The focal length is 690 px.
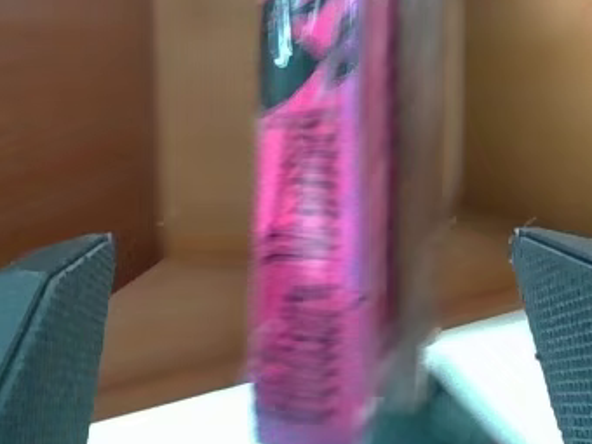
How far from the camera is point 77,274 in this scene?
88 mm

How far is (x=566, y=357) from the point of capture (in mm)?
97

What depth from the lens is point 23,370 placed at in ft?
0.23

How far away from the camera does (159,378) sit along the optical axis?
23.4cm

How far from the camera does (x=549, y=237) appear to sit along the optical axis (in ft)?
0.34

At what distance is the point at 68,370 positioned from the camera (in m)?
0.08

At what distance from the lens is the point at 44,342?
0.07 metres
